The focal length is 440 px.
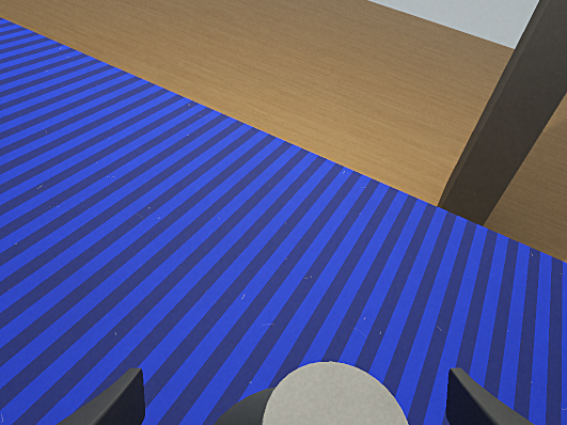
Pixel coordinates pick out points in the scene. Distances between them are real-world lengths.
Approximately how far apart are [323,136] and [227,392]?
6.658 feet

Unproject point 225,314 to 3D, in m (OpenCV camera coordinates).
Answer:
(-0.033, 0.059, 0.252)

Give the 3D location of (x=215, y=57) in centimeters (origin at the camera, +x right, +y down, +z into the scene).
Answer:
(-41.3, -94.2, 267.4)

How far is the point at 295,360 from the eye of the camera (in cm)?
23.7

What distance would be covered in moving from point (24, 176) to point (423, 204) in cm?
30.4

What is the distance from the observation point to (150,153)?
356mm

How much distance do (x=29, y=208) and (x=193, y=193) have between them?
106 mm

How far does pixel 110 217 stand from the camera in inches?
11.66

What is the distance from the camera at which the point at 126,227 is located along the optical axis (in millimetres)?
291

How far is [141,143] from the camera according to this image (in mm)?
364

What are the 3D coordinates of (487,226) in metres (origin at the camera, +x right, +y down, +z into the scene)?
(0.873, 0.062, 1.833)

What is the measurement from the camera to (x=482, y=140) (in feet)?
4.261

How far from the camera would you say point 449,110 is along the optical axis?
8.729 ft

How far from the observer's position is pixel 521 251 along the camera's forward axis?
0.338 m

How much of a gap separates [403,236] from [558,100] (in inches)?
42.98

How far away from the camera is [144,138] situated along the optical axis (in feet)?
1.217
